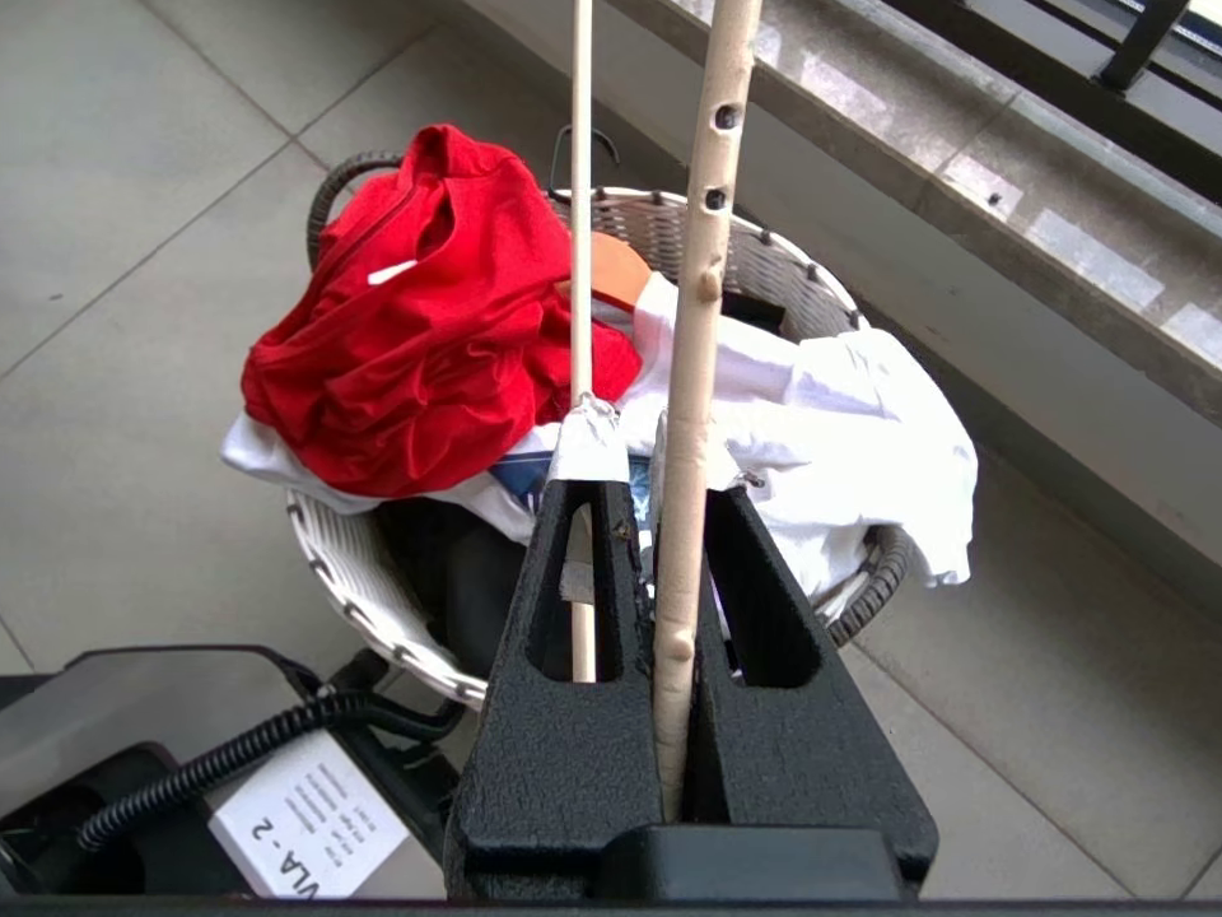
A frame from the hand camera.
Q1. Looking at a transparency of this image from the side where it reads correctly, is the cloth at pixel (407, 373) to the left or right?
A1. Left.

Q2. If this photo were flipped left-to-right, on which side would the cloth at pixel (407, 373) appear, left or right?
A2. Right.

